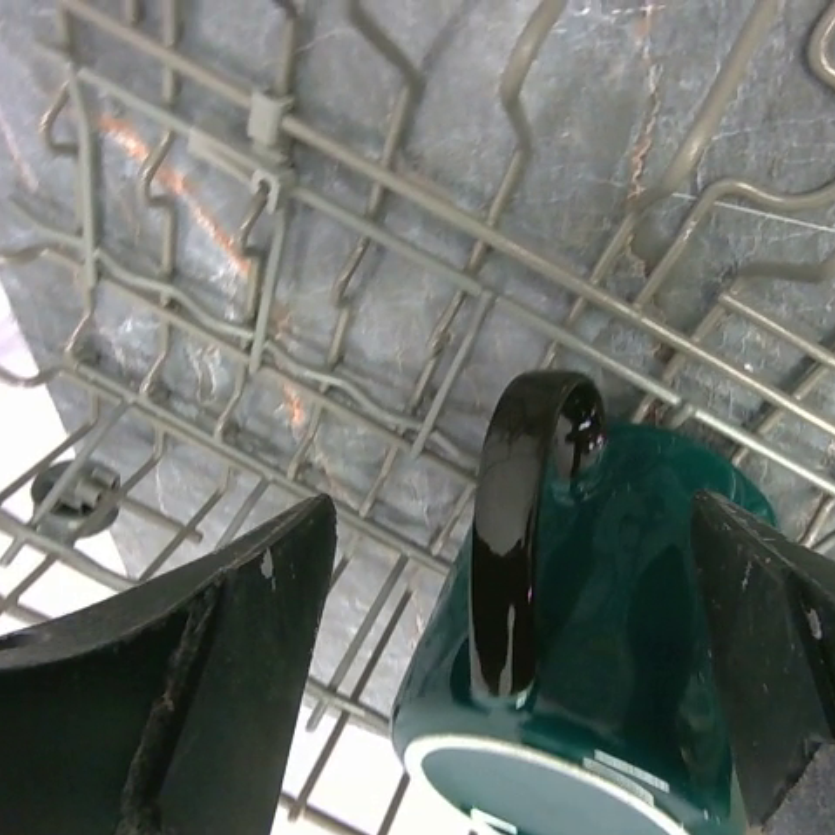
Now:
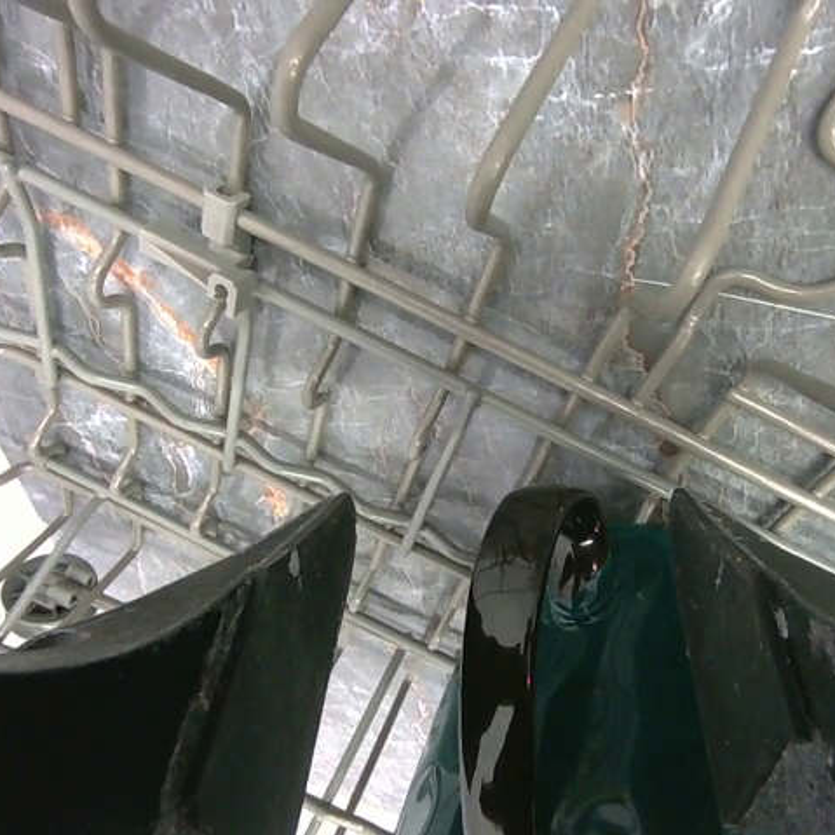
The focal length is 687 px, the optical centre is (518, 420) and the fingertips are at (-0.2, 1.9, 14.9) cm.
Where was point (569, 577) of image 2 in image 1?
[569, 456]
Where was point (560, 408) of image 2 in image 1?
[566, 313]
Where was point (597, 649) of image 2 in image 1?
[590, 520]
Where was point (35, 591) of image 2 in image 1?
[62, 490]
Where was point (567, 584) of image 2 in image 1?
[566, 459]
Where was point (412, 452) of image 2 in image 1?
[427, 356]
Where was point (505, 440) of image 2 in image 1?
[514, 346]
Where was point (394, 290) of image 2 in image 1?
[422, 192]
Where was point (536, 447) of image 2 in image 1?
[543, 352]
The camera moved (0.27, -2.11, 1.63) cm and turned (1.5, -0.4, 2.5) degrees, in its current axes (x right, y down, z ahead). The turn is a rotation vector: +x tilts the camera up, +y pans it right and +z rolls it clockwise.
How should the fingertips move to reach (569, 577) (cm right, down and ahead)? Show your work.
Same point in image 1: (569, 456)
Lens distortion: small
Without the rotation = (569, 456) rotated by (-1.5, 0.4, -2.5) degrees = (576, 472)
Disparity in y = 472 − 577 = -105 px
Pixels from centre = 472 − 420 = 52 px
Depth = (focal length × move down − pixels from centre × move ahead) ÷ disparity = (687 × (-2.11) − 52 × 1.63) ÷ (-105) = (-1449.57 − 84.76) ÷ (-105) = -1534.33 ÷ (-105) = 14.6 cm
Right of the camera = (x − centre x) × depth ÷ focal length = (569 − 518) × 14.6 ÷ 687 = 1.1 cm
Down from the camera = (y − centre y) × depth ÷ focal length = (577 − 420) × 14.6 ÷ 687 = 3.3 cm
From the fingertips = (right, down, depth) − fingertips = (1.1, 3.3, 14.6) − (-0.2, 1.9, 14.9) = (1.3, 1.4, -0.3) cm
Between the fingers? yes
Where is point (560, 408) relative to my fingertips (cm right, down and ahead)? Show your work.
Same point in image 1: (566, 313)
Lens distortion: small
Without the rotation = (566, 313) rotated by (-1.5, 0.4, -2.5) degrees = (566, 329)
Disparity in y = 329 − 408 = -79 px
Pixels from centre = 329 − 420 = -91 px
Depth = (focal length × move down − pixels from centre × move ahead) ÷ disparity = (687 × (-2.11) − (-91) × 1.63) ÷ (-79) = (-1449.57 − (-148.33)) ÷ (-79) = -1301.24 ÷ (-79) = 16.5 cm
Right of the camera = (x − centre x) × depth ÷ focal length = (560 − 518) × 16.5 ÷ 687 = 1.0 cm
Down from the camera = (y − centre y) × depth ÷ focal length = (408 − 420) × 16.5 ÷ 687 = -0.3 cm
From the fingertips = (right, down, depth) − fingertips = (1.0, -0.3, 16.5) − (-0.2, 1.9, 14.9) = (1.2, -2.2, 1.6) cm
Between the fingers? no
